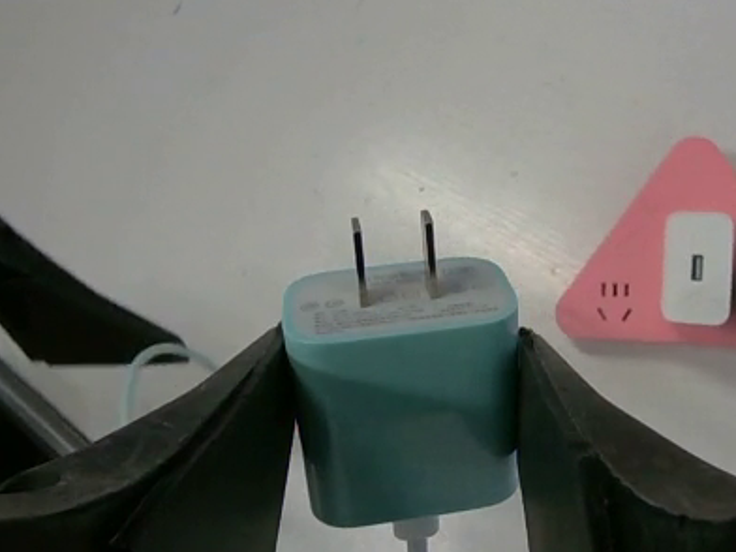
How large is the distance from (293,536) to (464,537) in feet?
0.374

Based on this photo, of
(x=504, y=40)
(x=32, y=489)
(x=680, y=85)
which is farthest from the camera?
(x=504, y=40)

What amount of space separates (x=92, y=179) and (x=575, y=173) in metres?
0.384

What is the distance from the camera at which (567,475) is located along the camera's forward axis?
8.2cm

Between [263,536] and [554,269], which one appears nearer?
[263,536]

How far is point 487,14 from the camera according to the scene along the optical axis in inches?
20.19

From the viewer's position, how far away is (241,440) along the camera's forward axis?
0.107m

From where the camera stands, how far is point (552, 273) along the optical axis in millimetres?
458

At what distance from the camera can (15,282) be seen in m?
0.292

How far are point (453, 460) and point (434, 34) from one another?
0.441 metres

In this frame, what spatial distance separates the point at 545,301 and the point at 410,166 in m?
0.134

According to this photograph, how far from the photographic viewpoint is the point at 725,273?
1.106 ft

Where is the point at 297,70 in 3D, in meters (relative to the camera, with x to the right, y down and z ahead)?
(-0.053, -0.156, 0.562)

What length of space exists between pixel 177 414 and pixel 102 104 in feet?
1.907

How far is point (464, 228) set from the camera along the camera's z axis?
48.6 centimetres

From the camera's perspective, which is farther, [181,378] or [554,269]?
[181,378]

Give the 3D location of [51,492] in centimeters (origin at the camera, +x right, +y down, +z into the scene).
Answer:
(-3.0, 2.1, 7.4)

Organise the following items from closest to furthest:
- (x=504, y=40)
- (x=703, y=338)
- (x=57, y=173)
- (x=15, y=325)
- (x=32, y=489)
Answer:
1. (x=32, y=489)
2. (x=15, y=325)
3. (x=703, y=338)
4. (x=504, y=40)
5. (x=57, y=173)

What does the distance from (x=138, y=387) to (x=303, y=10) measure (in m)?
0.311

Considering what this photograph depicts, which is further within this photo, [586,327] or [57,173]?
[57,173]

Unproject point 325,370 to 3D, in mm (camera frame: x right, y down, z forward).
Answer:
(-7, 16, 127)

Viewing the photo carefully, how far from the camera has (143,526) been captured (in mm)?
73

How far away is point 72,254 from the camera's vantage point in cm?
60.3
